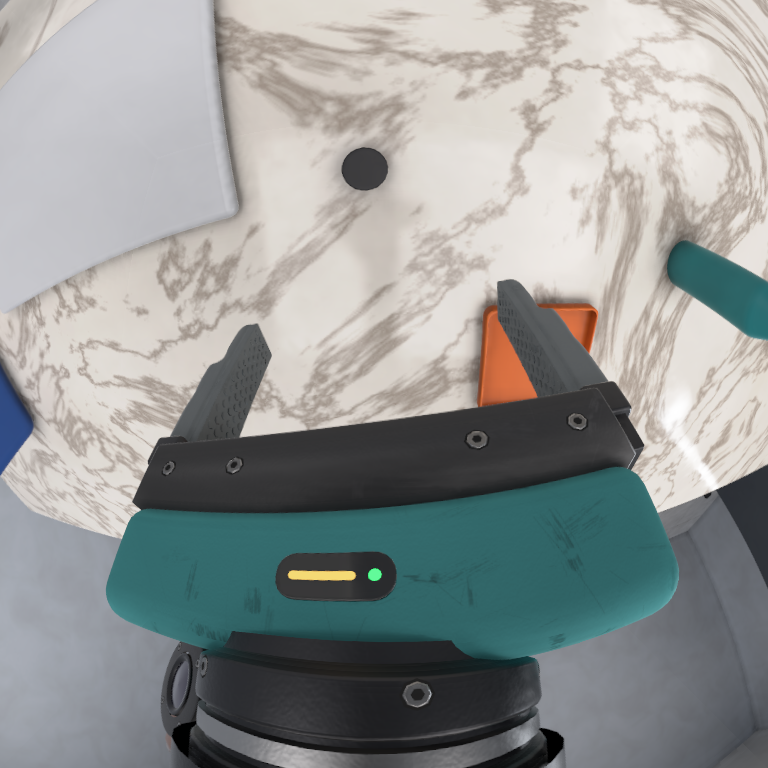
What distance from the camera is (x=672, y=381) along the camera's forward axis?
37.3 centimetres

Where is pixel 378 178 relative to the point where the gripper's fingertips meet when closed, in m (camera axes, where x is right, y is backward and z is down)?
(-0.001, -0.078, -0.130)

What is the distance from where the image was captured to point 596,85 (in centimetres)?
17.5

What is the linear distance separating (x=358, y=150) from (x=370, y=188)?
0.033m

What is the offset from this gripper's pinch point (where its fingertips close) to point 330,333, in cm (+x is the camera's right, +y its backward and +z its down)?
(-5.1, -18.5, -2.1)

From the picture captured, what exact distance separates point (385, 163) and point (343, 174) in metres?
0.034

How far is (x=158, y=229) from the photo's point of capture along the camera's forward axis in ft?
0.798

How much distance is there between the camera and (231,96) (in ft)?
0.631

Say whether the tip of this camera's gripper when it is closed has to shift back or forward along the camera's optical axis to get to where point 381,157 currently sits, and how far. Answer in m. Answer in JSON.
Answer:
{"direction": "forward", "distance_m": 0.068}

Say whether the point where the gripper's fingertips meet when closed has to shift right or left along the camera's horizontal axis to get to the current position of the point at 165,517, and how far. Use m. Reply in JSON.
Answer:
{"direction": "left", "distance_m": 0.043}

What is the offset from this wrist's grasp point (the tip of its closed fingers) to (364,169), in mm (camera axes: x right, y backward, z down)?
(-12, -73, -136)

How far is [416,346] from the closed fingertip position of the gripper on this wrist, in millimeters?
198

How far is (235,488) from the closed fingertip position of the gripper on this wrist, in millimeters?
106

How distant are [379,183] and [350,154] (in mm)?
33

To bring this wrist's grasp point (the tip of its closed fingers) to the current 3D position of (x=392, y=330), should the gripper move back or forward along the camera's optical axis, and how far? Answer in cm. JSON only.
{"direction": "forward", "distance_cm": 18.4}

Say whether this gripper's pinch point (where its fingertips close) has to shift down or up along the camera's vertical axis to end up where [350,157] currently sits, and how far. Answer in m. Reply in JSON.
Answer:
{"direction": "up", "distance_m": 0.145}

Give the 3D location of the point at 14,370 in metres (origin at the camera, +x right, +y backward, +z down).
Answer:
(-0.690, -0.349, -0.025)

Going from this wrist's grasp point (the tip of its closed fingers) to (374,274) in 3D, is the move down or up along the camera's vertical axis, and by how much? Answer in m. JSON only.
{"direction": "up", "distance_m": 0.071}

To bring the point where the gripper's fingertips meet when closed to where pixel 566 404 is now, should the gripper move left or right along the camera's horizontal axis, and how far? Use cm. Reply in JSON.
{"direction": "right", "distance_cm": 4.1}

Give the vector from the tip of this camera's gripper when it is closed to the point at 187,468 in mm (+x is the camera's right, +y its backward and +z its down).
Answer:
(-43, 82, 50)
